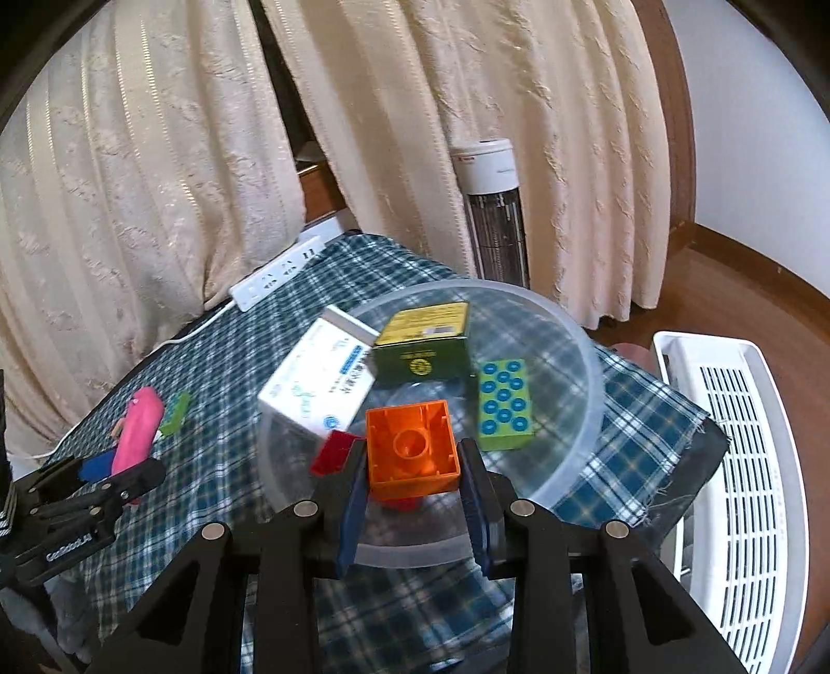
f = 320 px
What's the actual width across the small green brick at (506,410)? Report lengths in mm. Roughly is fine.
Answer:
31 millimeters
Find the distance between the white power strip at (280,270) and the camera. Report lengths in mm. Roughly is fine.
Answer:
491 millimeters
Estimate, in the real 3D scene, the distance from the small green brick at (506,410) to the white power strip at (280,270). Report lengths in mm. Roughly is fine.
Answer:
460 millimeters
